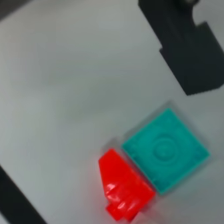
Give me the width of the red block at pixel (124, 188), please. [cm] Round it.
2 cm
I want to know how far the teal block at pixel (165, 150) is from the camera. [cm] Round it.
20 cm
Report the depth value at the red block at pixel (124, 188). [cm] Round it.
20 cm
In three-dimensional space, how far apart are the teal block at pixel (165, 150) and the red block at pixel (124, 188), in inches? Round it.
1 in
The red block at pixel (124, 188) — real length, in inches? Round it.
1 in
